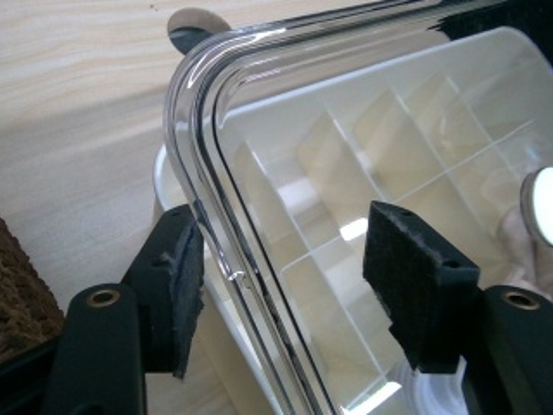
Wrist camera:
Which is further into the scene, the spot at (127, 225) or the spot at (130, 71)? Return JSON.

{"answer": "spot at (130, 71)"}

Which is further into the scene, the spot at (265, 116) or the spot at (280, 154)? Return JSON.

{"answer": "spot at (280, 154)"}

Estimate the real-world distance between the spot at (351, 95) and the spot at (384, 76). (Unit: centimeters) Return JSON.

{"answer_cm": 2.4}

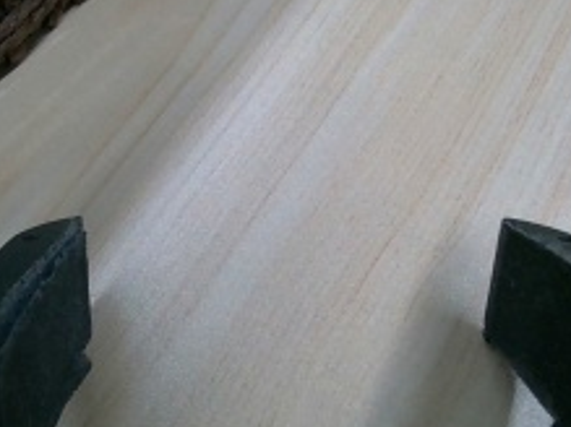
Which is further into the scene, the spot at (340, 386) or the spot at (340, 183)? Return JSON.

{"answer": "spot at (340, 183)"}

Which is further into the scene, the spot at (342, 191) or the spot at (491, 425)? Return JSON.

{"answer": "spot at (342, 191)"}

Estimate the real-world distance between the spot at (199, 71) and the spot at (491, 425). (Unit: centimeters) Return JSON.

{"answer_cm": 9.7}

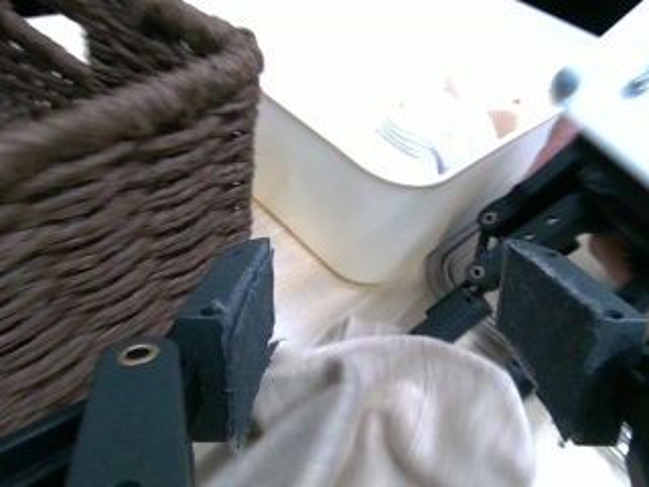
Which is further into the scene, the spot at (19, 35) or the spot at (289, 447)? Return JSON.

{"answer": "spot at (19, 35)"}

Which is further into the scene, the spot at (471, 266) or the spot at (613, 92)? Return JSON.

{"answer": "spot at (471, 266)"}

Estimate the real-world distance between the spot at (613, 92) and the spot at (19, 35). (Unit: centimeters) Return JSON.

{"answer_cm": 25.3}

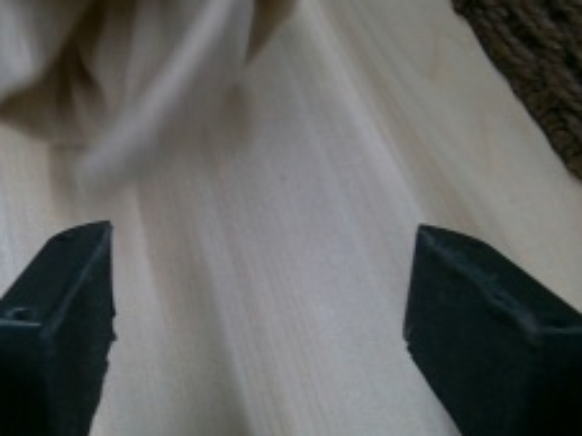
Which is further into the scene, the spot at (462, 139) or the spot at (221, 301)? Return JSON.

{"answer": "spot at (462, 139)"}

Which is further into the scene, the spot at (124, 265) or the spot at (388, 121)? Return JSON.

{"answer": "spot at (388, 121)"}

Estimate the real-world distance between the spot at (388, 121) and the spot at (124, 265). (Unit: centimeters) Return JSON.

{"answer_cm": 10.0}

